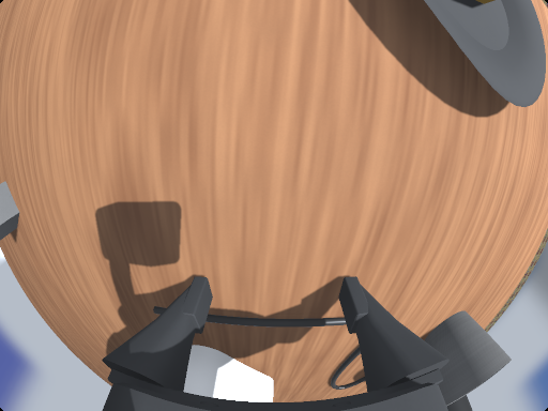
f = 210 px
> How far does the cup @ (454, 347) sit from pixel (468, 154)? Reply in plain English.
The distance separating pixel (468, 154) and the cup @ (454, 347) is roughly 15.7 cm.
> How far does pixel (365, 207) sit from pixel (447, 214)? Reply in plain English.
The distance separating pixel (447, 214) and pixel (365, 207) is roughly 5.5 cm.
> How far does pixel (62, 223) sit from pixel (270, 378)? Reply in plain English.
The distance separating pixel (270, 378) and pixel (62, 223) is roughly 22.4 cm.
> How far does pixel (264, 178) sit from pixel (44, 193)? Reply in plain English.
The distance separating pixel (44, 193) and pixel (264, 178) is roughly 16.0 cm.
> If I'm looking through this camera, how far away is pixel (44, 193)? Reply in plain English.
The camera sees pixel (44, 193) at a depth of 8.6 cm.
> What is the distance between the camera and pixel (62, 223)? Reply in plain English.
The estimated depth of pixel (62, 223) from the camera is 9.5 cm.
